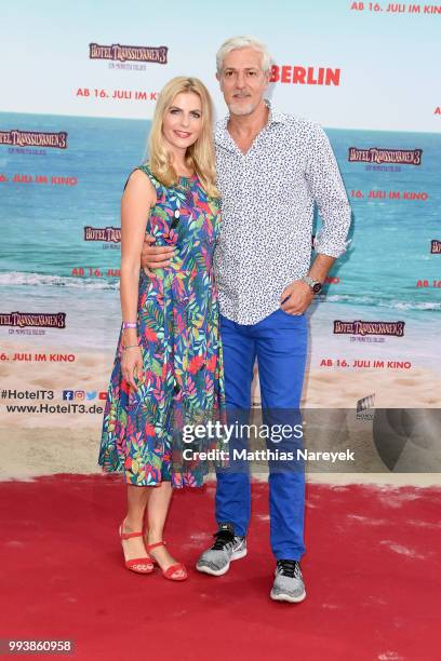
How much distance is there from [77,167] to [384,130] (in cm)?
145

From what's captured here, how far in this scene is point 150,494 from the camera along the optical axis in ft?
9.09

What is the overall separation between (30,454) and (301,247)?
5.90ft

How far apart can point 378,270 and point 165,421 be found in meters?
1.87

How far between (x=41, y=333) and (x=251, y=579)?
175 centimetres

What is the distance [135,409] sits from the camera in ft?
8.46

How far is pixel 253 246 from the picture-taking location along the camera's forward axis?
103 inches

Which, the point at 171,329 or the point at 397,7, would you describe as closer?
the point at 171,329

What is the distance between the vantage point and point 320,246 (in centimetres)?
271

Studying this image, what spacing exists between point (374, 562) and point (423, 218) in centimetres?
184

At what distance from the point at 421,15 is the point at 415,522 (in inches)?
89.7

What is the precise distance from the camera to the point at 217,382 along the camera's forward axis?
2719 mm

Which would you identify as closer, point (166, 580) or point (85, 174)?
point (166, 580)

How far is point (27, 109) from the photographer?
12.5ft

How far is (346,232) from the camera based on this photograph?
2701 millimetres

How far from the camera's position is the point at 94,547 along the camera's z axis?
291cm

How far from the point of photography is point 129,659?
7.29 feet

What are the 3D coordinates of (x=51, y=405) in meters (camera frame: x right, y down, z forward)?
(-0.80, 0.36, 3.97)

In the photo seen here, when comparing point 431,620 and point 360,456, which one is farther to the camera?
point 360,456

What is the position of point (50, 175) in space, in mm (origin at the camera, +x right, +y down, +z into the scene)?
(-788, -718, 3875)

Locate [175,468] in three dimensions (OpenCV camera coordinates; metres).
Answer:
(-0.14, 0.44, 2.66)
